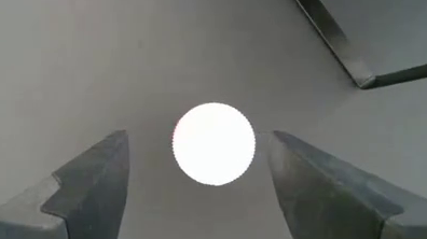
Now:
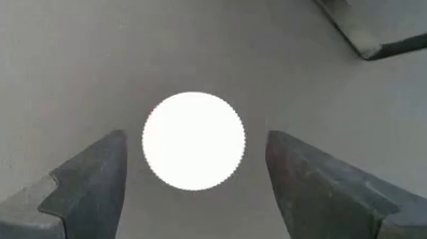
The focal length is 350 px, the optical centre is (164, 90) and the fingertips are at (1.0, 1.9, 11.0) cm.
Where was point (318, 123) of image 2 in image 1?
[317, 139]
